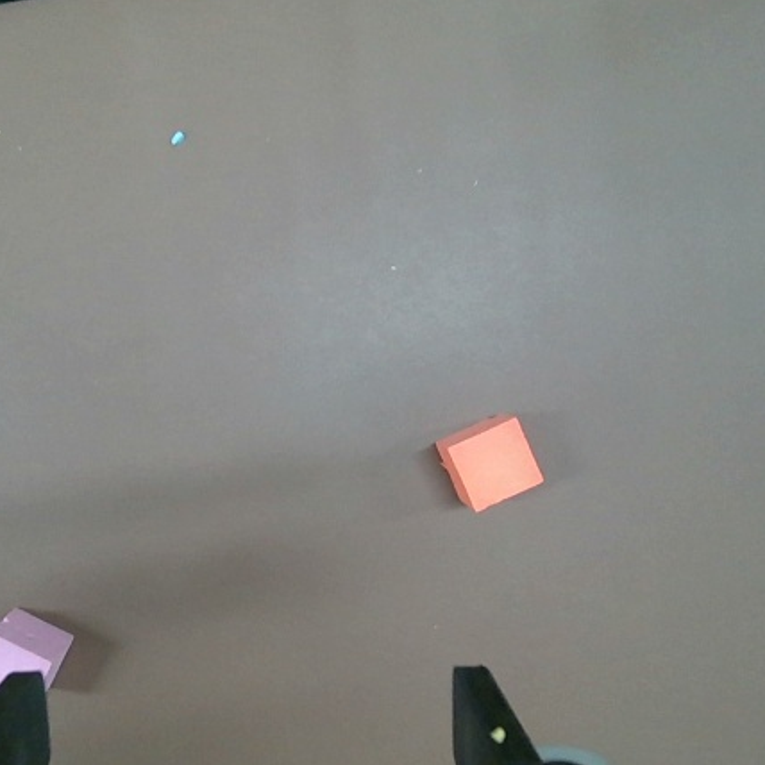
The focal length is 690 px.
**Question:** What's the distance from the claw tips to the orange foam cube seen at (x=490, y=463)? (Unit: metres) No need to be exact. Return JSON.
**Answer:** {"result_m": 0.43}

